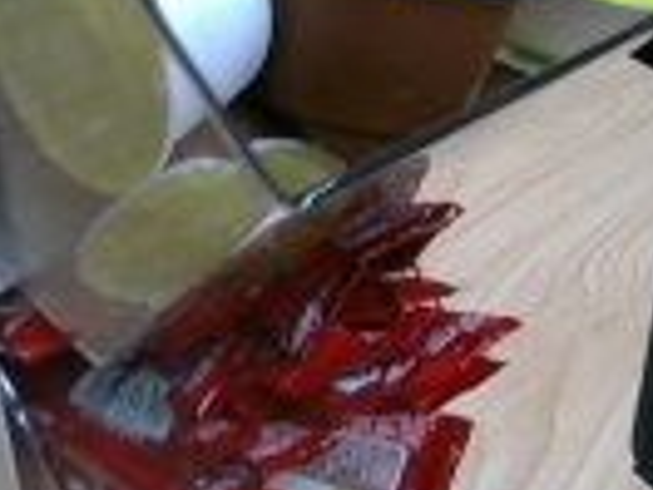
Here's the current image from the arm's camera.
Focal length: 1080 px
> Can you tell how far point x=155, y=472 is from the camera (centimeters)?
21.6 cm
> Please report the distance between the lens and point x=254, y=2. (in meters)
0.173 m
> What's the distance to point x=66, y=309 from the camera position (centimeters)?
21.2 cm
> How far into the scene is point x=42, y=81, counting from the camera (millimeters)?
179 mm
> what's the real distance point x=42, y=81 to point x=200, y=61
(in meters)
0.031 m
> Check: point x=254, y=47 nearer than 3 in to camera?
no
